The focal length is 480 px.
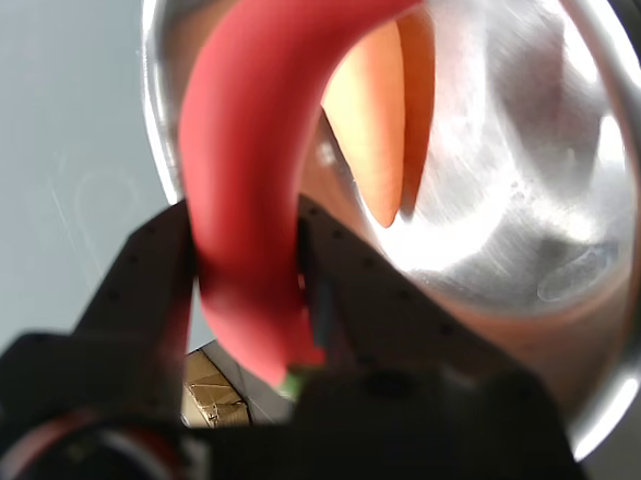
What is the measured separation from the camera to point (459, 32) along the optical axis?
17.1 centimetres

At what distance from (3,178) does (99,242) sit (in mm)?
126

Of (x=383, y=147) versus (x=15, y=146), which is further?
(x=15, y=146)

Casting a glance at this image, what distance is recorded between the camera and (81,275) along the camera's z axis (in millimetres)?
430

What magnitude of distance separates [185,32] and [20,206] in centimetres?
28.9

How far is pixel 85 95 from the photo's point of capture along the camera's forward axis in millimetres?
359

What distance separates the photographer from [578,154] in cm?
15.8

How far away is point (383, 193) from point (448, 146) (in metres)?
0.038

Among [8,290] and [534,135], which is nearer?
[534,135]

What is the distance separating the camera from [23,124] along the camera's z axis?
330 mm

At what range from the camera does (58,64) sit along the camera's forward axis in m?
0.328

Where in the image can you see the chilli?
(249,174)

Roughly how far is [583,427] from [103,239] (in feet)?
1.461

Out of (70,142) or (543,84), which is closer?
(543,84)

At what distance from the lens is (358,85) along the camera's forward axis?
0.184 metres

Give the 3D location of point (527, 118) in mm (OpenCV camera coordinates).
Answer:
(84, -49, 169)

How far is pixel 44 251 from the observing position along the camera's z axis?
39.3 centimetres

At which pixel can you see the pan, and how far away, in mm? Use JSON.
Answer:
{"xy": [574, 251], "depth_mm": 173}

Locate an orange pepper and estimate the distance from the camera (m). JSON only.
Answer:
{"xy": [383, 119], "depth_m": 0.196}

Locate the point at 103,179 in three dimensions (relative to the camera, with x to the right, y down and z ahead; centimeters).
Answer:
(-20.4, -5.8, 40.5)
